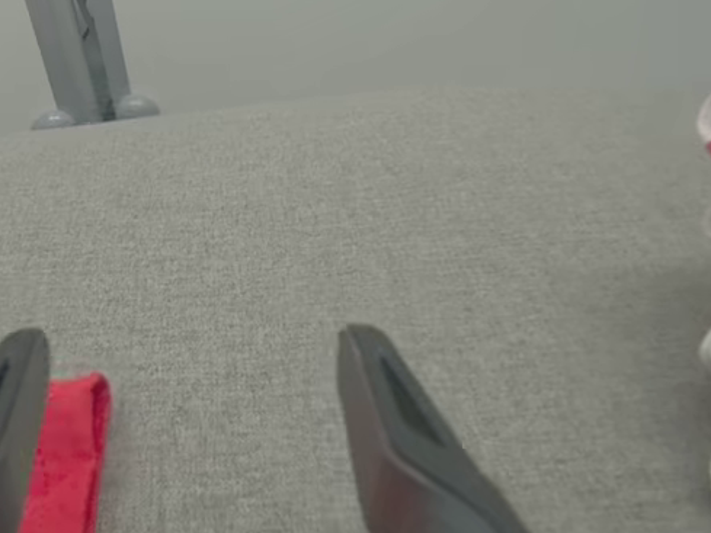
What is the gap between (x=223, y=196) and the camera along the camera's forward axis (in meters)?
0.26

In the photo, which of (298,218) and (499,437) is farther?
(298,218)

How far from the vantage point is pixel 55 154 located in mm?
290

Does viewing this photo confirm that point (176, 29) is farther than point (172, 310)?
Yes

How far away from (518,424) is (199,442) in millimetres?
74

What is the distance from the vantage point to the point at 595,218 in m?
0.25

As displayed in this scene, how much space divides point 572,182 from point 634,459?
0.12 meters

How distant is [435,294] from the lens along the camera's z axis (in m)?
0.21

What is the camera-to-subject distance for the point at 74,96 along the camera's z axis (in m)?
0.60

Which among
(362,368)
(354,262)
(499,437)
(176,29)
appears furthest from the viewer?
(176,29)

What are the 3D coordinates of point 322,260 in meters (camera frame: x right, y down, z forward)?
(-0.011, -0.002, 0.225)

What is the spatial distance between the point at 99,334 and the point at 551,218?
145 millimetres

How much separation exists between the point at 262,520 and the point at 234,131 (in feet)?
0.64

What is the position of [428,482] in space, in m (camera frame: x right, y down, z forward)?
(0.008, 0.024, 0.084)

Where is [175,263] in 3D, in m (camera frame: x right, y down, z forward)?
(-0.057, -0.001, 0.223)

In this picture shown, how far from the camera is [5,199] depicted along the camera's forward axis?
257 mm

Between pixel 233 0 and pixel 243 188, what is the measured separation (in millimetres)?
374

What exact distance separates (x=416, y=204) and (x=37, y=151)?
0.541ft

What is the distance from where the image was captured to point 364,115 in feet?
1.04

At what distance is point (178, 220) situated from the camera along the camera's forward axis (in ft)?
0.80

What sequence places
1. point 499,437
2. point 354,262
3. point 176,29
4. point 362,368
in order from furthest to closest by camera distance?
1. point 176,29
2. point 354,262
3. point 499,437
4. point 362,368

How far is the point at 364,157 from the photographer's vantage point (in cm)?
28.2

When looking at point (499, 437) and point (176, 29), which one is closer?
point (499, 437)
